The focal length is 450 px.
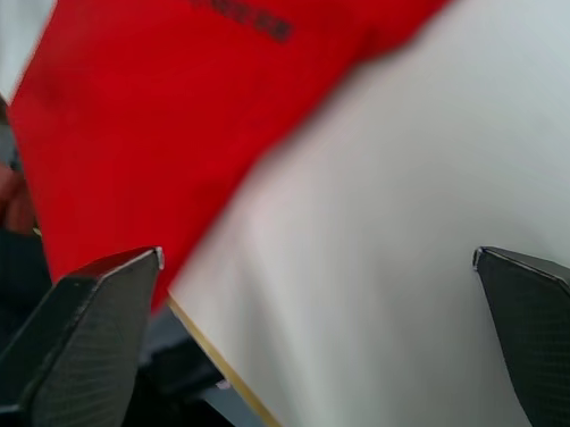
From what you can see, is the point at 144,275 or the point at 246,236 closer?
the point at 144,275

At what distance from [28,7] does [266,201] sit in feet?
0.944

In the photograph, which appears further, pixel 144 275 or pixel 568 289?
pixel 144 275

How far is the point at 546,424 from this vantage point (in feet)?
0.243

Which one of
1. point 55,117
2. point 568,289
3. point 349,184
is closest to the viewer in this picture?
point 568,289

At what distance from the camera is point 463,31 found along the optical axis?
0.373 ft

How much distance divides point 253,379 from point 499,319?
81 millimetres

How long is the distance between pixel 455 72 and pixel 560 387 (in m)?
0.078

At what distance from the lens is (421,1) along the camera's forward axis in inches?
4.73

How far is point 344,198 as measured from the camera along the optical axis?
0.132 m

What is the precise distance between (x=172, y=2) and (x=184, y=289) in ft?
0.371

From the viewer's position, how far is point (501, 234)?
10.1 cm

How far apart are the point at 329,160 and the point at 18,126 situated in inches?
7.24

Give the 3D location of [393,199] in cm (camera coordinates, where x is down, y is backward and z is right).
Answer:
(-0.4, -12.1, 2.9)

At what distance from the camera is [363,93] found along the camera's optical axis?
0.130m

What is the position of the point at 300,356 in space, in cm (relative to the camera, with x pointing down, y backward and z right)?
(4.3, -13.4, 0.5)

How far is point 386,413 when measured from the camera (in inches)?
4.52

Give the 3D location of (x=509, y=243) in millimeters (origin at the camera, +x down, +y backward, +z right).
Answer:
(7, -99, 51)

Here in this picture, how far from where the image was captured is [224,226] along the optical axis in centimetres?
16.1

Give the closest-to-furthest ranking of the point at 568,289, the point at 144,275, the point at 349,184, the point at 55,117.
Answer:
the point at 568,289 < the point at 144,275 < the point at 349,184 < the point at 55,117

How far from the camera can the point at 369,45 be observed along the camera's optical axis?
0.127 metres

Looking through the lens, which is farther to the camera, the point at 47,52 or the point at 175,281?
the point at 47,52
